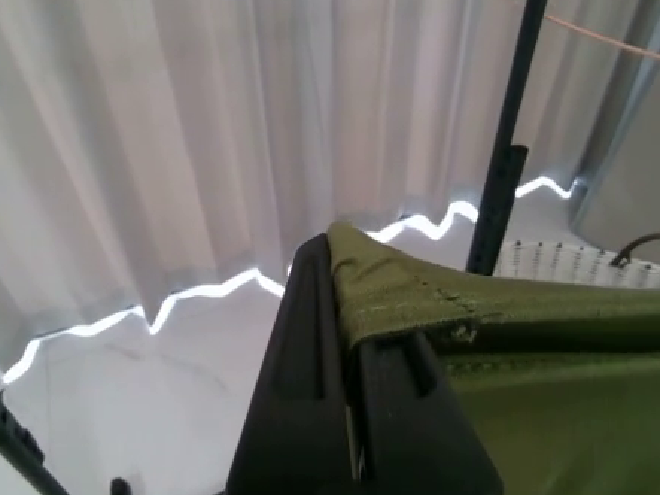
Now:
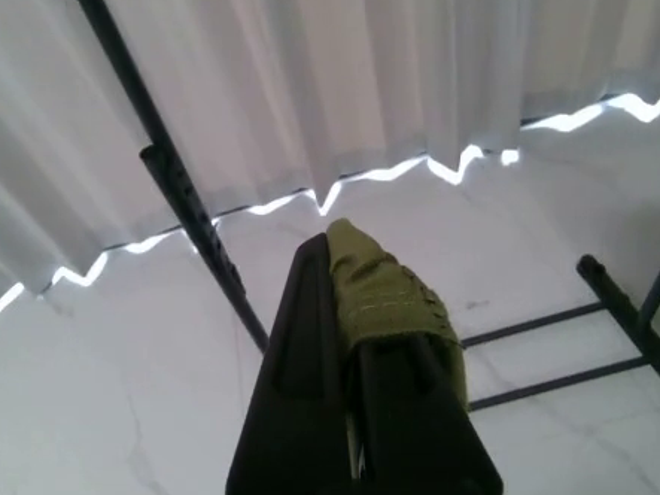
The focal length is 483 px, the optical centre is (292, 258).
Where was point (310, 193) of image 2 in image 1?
[139, 311]
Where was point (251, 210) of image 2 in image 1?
[73, 332]
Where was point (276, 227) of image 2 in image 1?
[102, 348]
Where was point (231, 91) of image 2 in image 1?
[48, 213]
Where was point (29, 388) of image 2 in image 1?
out of view
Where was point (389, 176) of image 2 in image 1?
[221, 292]
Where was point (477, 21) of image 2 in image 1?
[289, 157]
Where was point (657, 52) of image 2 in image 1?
[435, 185]
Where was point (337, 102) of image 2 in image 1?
[164, 223]
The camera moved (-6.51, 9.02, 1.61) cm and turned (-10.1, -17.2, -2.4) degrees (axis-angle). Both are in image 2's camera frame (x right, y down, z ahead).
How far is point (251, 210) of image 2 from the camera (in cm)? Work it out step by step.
In image 1: (73, 332)
Lens distortion: small
Corrected for the turn = (73, 332) rotated by (10.1, 17.2, 2.4) degrees = (232, 238)
Disparity in y = 238 - 210 = 28 px
Pixels from centre = 238 - 258 = -20 px
Depth = (focal length · move down - pixels from centre · move ahead) / disparity = (483 · 9.02 - (-20) · 1.61) / 28 = (4356.66 - (-32.2)) / 28 = 4388.86 / 28 = 156.7 cm
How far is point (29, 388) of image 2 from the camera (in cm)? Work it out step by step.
In image 1: out of view, so can't triangulate
Depth by eye ≈ 132.1 cm
